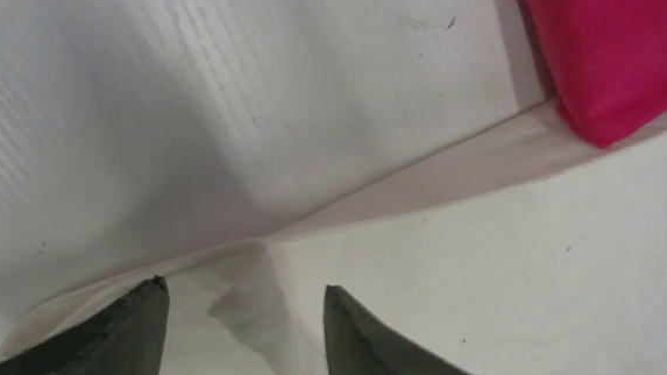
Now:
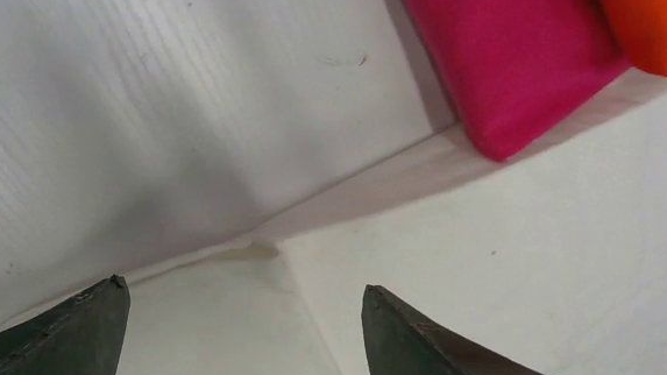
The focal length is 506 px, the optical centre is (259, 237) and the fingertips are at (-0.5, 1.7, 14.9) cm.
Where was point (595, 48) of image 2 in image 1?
out of view
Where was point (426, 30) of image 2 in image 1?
out of view
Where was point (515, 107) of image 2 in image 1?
[631, 83]
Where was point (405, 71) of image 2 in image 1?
[496, 38]
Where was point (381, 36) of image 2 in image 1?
out of view
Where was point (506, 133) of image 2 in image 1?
[615, 113]
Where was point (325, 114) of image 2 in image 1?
[403, 85]
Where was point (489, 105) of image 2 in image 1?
[600, 80]
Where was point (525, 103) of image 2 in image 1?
[644, 78]
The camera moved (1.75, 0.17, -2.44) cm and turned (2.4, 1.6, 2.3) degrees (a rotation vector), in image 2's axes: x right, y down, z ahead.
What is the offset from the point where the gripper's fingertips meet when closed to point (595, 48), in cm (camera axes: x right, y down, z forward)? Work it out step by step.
Same point in image 1: out of view, so can't triangulate
Depth by eye ≈ 19.3 cm
Right of the camera ≈ 13.0 cm
Down from the camera ≈ -7.3 cm
Offset = (right, down, depth) - fingertips = (13.0, -7.3, 19.3) - (-0.5, 1.7, 14.9) = (13.5, -9.0, 4.4) cm
Between the fingers? no
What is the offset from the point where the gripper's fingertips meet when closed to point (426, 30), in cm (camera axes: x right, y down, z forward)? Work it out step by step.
Same point in image 1: out of view, so can't triangulate
Depth by eye ≈ 19.4 cm
Right of the camera = (x - centre x) · depth / focal length = (426 - 259) · 19.4 / 506 = 6.4 cm
Down from the camera = (y - centre y) · depth / focal length = (30 - 237) · 19.4 / 506 = -7.9 cm
Offset = (right, down, depth) - fingertips = (6.4, -7.9, 19.4) - (-0.5, 1.7, 14.9) = (6.9, -9.6, 4.5) cm
Between the fingers? no
